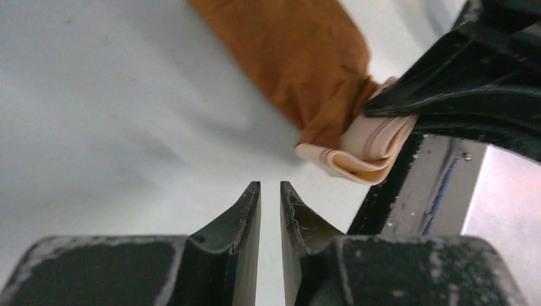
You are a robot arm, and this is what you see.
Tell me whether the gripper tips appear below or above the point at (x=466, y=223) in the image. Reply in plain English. The gripper tips appear above the point at (x=466, y=223) in the image.
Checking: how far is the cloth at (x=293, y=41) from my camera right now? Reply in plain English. About 19.4cm.
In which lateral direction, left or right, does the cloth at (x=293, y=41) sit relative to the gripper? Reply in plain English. From what I can see, right.
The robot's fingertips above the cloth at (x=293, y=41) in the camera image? No.
